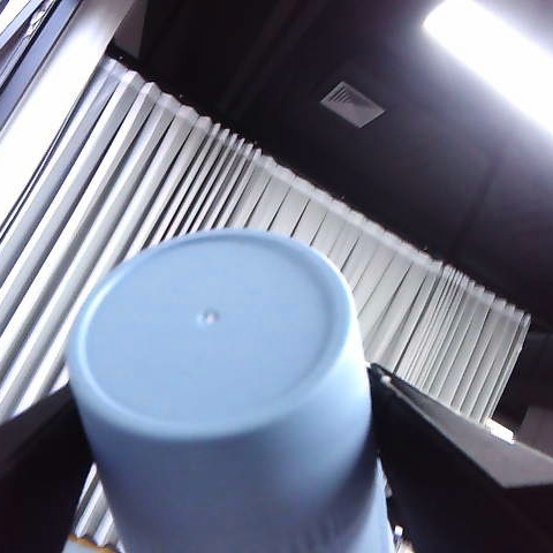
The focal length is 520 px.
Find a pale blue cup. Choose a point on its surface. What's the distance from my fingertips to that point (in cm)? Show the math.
Where the fingertips would meet: pixel (234, 382), depth: about 13.3 cm
Pale blue cup: pixel (220, 379), depth: about 9.0 cm
Forward = object depth - fingertip depth = 9.0 - 13.3 = -4.3 cm
Right of the fingertips: about -0.2 cm
Down from the fingertips: about -0.9 cm
Distance = sqrt(forward^2 + right^2 + down^2) = sqrt((-4.3)^2 + (-0.2)^2 + (-0.9)^2) = 4.4 cm
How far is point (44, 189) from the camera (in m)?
3.194
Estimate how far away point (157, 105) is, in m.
3.369
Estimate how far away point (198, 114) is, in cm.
345.4
